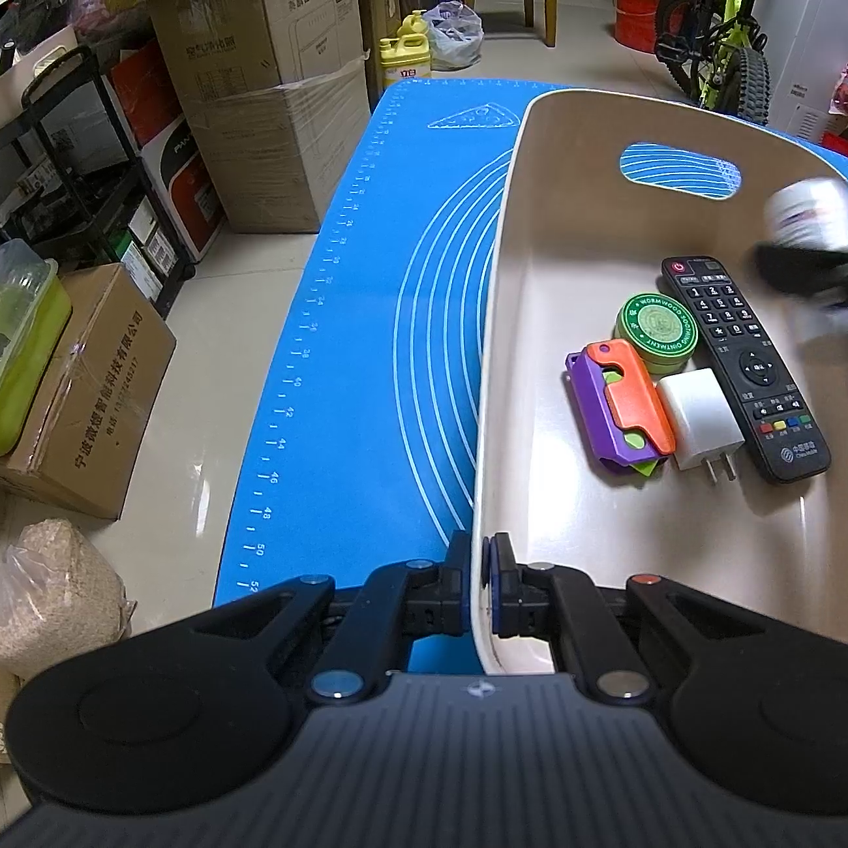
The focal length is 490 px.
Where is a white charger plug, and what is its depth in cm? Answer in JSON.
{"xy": [700, 417], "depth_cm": 23.0}
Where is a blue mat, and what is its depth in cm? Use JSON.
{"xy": [350, 325], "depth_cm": 28.4}
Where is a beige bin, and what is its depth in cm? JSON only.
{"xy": [612, 124], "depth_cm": 23.0}
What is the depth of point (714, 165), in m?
0.38
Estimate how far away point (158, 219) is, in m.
0.76
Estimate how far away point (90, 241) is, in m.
0.60
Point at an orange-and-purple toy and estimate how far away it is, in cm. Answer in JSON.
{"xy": [619, 410], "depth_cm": 23.2}
